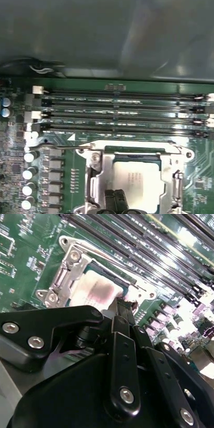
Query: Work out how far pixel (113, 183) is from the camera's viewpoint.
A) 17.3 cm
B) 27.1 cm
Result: A
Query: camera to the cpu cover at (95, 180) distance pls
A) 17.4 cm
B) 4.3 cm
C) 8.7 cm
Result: A
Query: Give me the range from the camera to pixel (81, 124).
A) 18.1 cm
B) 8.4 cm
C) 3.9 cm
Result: A
